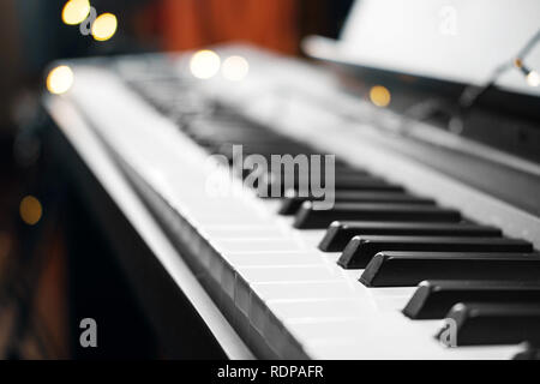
In the actual world, the point at x=495, y=55 is how far from the black piano key near x=424, y=244?
a. 15.6 centimetres b. 25.0 centimetres
Answer: a. 15.6 centimetres
In this image, is the black piano key near x=424, y=244 over 90 centimetres away from the camera?
a. No b. Yes
Answer: a. No
What distance is there between the point at x=208, y=223 and the point at x=209, y=276?
a. 13.9 centimetres b. 3.8 centimetres c. 7.3 centimetres
Answer: b. 3.8 centimetres
